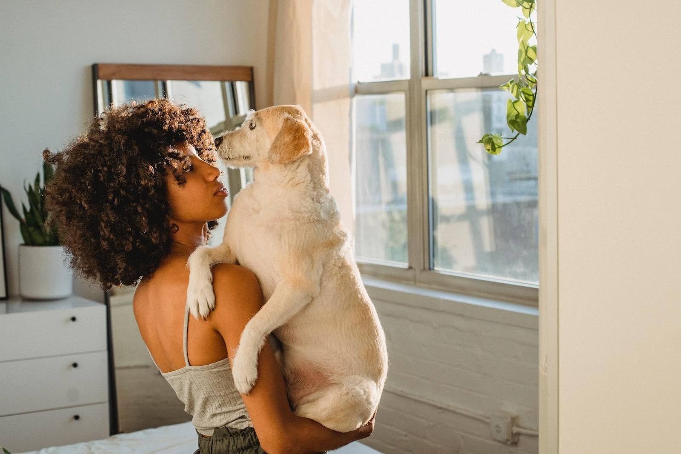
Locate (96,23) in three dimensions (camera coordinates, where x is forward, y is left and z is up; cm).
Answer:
(311, 117, 97)

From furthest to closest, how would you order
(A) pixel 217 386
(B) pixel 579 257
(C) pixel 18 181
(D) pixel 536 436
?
(C) pixel 18 181 → (D) pixel 536 436 → (A) pixel 217 386 → (B) pixel 579 257

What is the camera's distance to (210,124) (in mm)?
3268

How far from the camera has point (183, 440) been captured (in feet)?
6.97

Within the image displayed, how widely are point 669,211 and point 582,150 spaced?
0.12 m

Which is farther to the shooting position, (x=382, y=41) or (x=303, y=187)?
(x=382, y=41)

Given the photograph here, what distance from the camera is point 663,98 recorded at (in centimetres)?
66

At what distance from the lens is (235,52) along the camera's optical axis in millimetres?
3498

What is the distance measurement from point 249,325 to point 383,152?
7.09 ft

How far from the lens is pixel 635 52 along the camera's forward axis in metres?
0.68

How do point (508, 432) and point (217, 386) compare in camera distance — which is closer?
point (217, 386)

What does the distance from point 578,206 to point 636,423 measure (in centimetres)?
25

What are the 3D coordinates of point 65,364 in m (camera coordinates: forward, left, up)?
(2.74, 1.16, -0.58)

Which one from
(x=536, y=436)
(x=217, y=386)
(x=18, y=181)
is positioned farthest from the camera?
(x=18, y=181)

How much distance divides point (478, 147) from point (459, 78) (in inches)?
12.0

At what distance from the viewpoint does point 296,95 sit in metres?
3.06

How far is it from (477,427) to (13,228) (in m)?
2.21

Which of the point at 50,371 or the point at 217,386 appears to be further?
the point at 50,371

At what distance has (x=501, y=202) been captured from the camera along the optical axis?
262 centimetres

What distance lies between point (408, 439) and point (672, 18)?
2.50 meters

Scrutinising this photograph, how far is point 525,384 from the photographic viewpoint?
7.80 ft

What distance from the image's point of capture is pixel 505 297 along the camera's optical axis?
258 centimetres

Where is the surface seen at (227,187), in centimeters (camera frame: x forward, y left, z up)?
(329, 57, 20)
